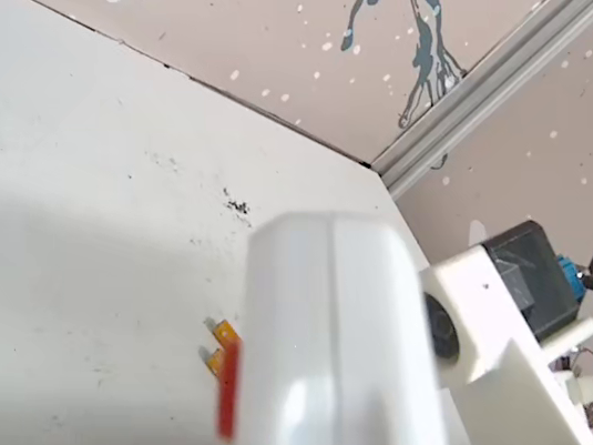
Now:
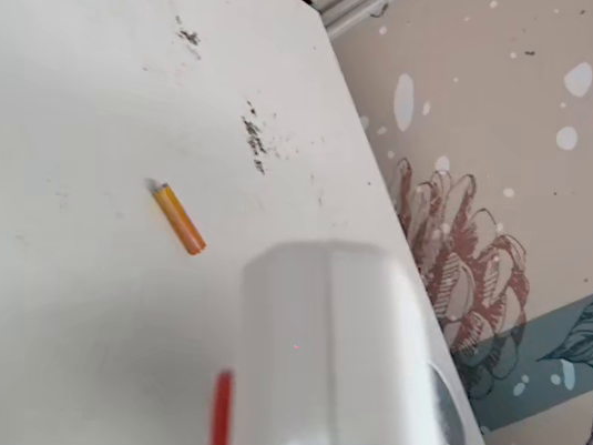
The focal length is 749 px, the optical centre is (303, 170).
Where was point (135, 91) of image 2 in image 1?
[182, 263]
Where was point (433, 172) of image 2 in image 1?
hidden
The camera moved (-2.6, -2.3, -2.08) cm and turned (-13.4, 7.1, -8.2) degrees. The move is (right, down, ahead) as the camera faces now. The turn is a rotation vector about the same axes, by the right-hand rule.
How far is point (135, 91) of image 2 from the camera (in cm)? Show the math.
Same point in image 1: (182, 263)
Lens distortion: small, but non-square pixels can throw off triangulation
Depth by eye ≈ 47.6 cm
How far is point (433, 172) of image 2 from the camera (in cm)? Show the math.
Same point in image 1: hidden, so can't triangulate
Depth by eye ≈ 88.4 cm
